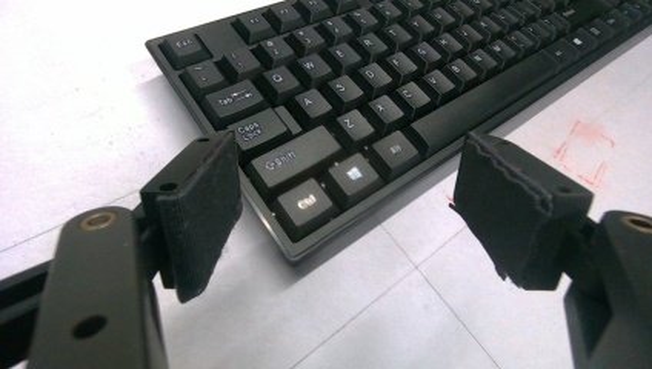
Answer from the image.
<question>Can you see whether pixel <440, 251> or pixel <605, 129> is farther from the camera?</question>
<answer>pixel <605, 129></answer>
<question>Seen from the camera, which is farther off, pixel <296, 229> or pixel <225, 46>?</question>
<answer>pixel <225, 46></answer>
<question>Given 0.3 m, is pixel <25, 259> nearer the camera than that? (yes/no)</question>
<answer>yes</answer>
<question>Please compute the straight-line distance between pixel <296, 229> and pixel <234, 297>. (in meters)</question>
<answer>0.033 m</answer>
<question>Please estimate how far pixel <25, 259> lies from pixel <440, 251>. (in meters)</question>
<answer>0.158 m</answer>
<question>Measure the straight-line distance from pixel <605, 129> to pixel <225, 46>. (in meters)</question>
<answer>0.225 m</answer>
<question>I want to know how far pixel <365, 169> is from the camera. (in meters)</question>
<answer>0.138 m</answer>
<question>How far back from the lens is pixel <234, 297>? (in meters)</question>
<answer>0.122 m</answer>
